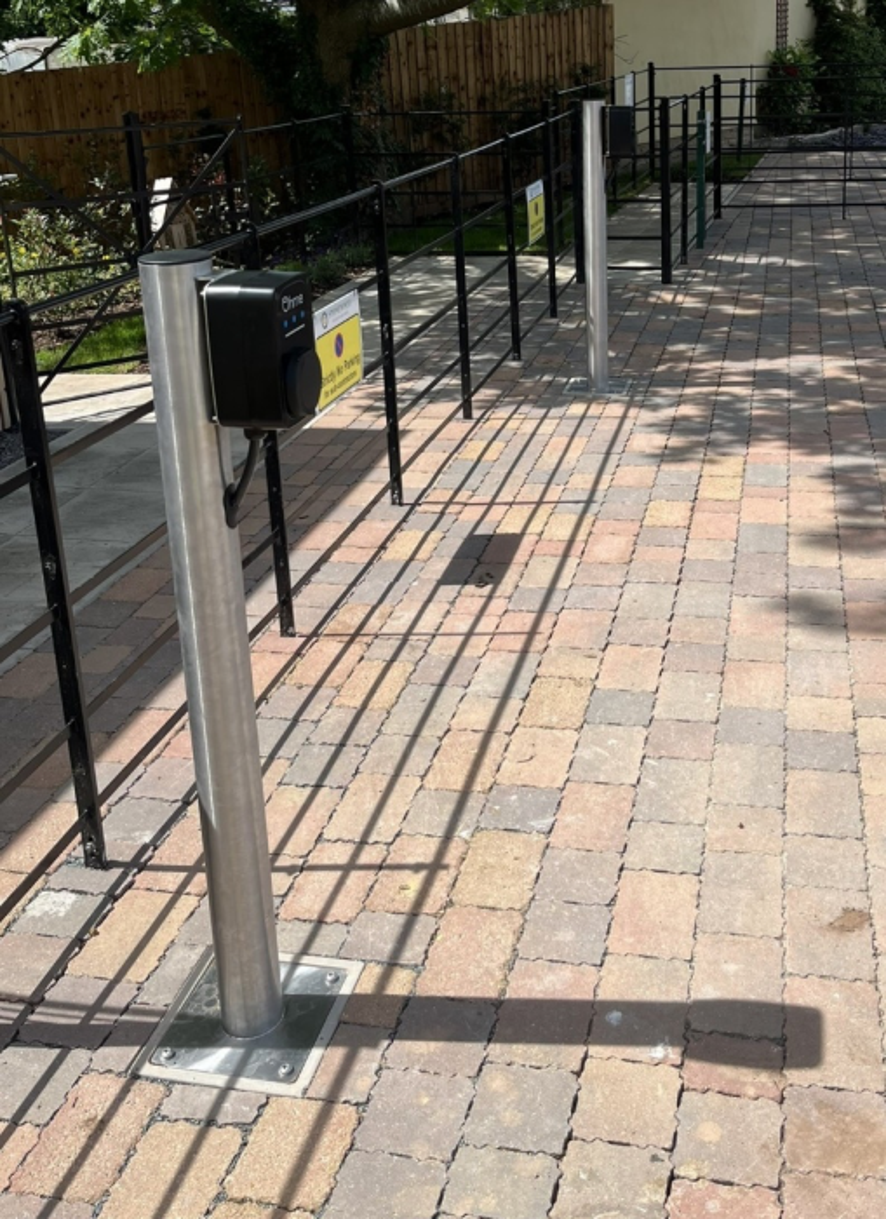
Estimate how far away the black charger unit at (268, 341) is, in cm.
251.4
